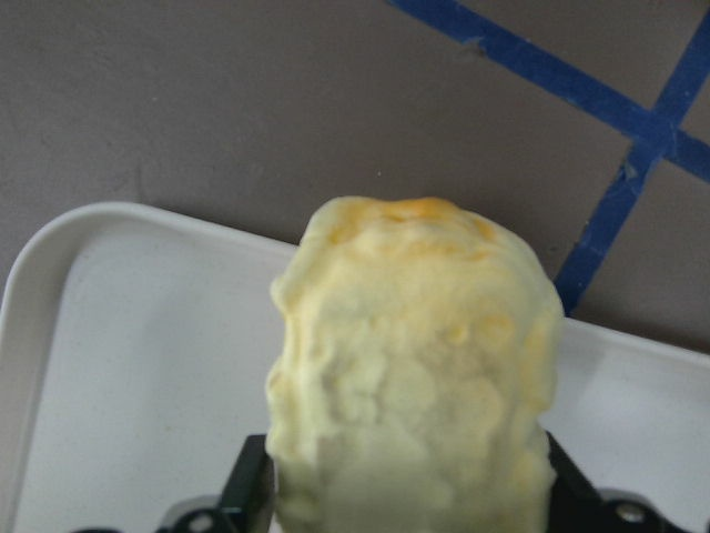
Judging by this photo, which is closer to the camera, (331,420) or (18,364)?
(331,420)

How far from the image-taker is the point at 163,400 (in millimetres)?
158

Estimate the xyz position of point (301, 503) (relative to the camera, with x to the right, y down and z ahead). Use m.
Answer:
(-0.012, 0.052, 0.113)

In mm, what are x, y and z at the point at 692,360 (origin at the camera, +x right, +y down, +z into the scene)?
(97, 27, 148)

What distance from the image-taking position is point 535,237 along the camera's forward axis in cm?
15.5

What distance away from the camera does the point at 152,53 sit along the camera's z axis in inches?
6.06

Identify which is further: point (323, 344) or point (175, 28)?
point (175, 28)

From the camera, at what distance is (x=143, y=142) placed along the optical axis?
156 millimetres

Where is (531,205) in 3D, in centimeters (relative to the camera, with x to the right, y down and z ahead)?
(5.2, -1.8, 15.4)

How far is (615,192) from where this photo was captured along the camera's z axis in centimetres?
15.3

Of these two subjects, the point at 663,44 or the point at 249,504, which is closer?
the point at 249,504

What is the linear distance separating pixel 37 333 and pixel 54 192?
0.04 m

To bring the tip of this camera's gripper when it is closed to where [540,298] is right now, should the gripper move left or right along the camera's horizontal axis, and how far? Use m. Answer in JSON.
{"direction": "right", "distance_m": 0.029}

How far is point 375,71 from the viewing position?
6.01 inches

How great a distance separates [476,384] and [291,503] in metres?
0.05

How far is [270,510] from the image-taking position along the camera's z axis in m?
0.12

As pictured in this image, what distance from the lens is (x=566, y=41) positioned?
0.495ft

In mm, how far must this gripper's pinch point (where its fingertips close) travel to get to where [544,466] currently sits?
56

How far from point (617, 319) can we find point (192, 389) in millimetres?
130

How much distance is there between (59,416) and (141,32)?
12.0 centimetres

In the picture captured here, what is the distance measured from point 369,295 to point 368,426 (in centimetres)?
2.8

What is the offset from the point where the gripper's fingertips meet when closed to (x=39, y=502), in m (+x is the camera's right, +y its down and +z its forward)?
(-0.112, 0.016, 0.001)

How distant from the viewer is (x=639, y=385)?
0.15 meters
